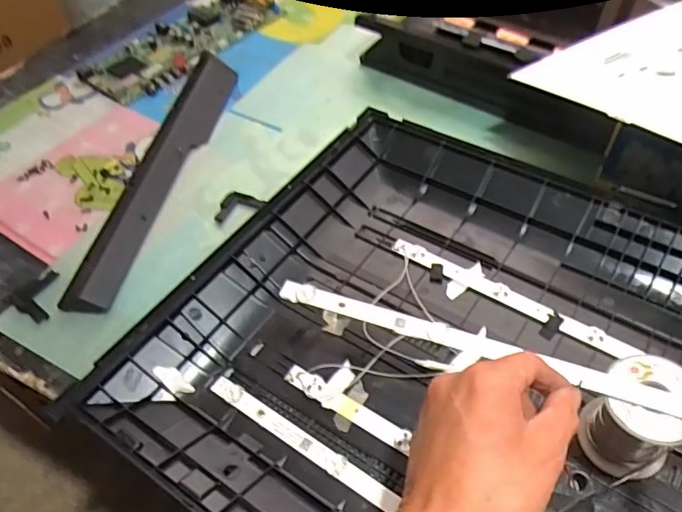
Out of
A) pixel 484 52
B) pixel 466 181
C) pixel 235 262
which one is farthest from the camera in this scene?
pixel 484 52

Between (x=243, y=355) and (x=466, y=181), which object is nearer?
(x=243, y=355)

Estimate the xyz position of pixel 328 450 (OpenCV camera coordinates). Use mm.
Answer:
(-9, 147, 396)

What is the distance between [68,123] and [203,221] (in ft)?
0.800

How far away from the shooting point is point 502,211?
520 mm

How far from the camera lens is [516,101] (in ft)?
2.079

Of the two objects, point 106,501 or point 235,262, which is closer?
point 235,262

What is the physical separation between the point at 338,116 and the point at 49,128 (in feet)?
1.117

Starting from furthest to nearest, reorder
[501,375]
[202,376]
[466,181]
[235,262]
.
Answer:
[466,181], [235,262], [202,376], [501,375]

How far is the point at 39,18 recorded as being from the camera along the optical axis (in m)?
1.055

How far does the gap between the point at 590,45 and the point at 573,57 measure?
0.150ft

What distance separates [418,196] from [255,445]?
29.3 centimetres

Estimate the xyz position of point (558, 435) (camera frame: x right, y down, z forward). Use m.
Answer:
(0.116, 0.096, 0.275)

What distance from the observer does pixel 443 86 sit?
0.678 meters

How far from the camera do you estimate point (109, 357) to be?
16.66 inches

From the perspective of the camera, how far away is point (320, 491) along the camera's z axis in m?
0.377

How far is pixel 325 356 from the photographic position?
44.7 cm

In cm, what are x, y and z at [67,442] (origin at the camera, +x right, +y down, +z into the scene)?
(-36.1, 24.8, 71.1)

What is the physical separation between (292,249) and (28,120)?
0.395 metres

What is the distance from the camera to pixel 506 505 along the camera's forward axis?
0.243 m

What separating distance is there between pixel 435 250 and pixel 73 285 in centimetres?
33.6

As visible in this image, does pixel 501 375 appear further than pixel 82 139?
No

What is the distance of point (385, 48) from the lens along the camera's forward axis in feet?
2.275
